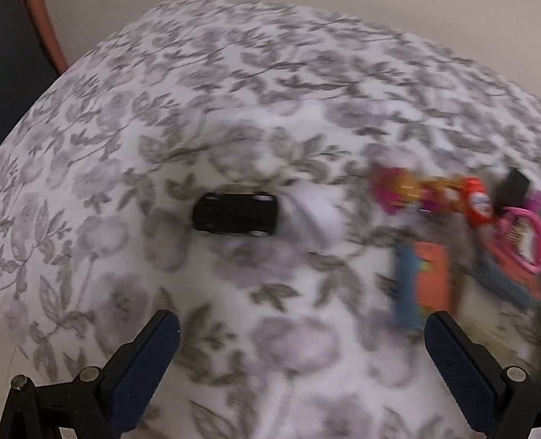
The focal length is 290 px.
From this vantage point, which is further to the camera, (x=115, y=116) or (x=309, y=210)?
(x=115, y=116)

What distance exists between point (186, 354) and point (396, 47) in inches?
19.35

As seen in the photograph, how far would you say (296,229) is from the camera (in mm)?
241

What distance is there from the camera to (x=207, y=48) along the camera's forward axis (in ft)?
1.29

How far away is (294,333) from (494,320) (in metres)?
0.16

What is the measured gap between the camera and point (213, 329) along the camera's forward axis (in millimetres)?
208

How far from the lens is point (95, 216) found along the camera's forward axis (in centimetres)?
26.3

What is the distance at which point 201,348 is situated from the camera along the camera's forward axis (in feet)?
0.66

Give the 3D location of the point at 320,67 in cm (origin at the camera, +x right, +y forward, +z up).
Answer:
(6.3, 34.7, 20.6)

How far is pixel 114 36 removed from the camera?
1.574 ft

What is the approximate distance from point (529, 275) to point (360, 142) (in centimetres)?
21.1

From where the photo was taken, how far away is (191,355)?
0.20m

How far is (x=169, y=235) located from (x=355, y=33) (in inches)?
16.60

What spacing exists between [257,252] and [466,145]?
0.865 ft

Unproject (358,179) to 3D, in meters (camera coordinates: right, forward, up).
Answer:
(0.081, 0.260, 0.038)

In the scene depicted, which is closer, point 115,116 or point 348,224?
point 348,224

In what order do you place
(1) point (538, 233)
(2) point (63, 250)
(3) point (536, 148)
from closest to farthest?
(1) point (538, 233) → (2) point (63, 250) → (3) point (536, 148)

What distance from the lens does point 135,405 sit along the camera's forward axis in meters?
0.07

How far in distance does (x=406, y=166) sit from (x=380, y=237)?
0.287 ft

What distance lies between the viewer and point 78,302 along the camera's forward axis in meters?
0.22

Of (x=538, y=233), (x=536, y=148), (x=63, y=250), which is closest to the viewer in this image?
(x=538, y=233)

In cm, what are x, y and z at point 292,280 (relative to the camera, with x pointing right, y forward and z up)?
(1.7, 22.1, -4.7)
